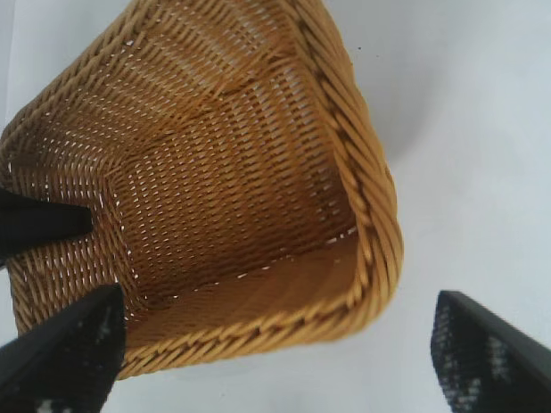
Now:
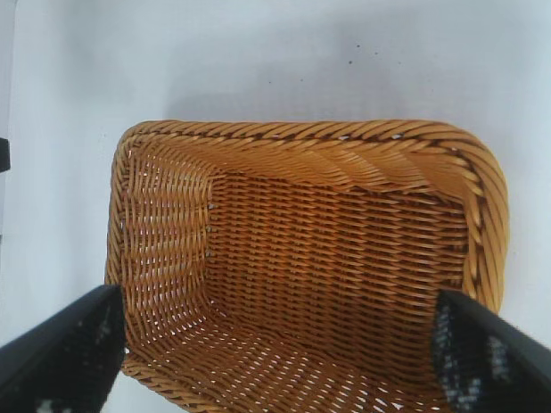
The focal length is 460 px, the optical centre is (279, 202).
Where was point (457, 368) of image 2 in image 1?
on the gripper
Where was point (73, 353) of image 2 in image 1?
on the gripper
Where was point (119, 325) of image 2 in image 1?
on the gripper
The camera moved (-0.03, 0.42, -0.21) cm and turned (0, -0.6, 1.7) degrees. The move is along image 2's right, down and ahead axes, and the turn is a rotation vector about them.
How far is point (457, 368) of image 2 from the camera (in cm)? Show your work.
In image 1: it moves with the camera, so can't triangulate
Estimated depth ≈ 10.9 cm
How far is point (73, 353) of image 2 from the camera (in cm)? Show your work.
In image 1: it moves with the camera, so can't triangulate
Estimated depth ≈ 9.4 cm
